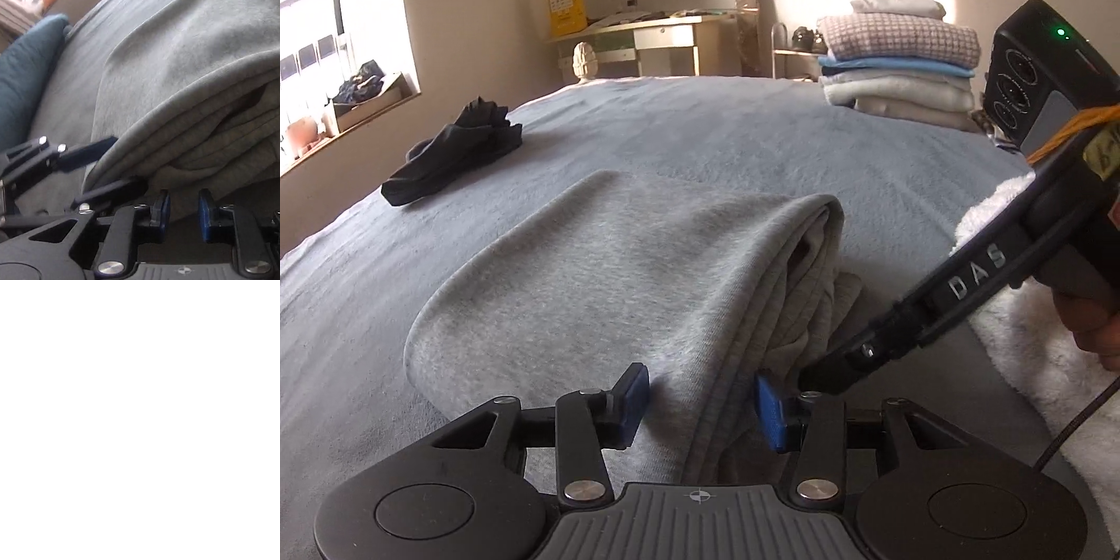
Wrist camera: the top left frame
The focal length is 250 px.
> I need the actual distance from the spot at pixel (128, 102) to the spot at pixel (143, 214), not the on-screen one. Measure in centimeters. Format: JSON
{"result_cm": 15.1}
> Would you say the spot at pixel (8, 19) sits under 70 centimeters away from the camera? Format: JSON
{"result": false}
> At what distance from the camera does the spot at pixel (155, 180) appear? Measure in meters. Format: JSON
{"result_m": 0.175}
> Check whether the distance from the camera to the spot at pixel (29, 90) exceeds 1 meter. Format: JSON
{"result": false}
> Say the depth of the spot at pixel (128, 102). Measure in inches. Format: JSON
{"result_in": 9.1}
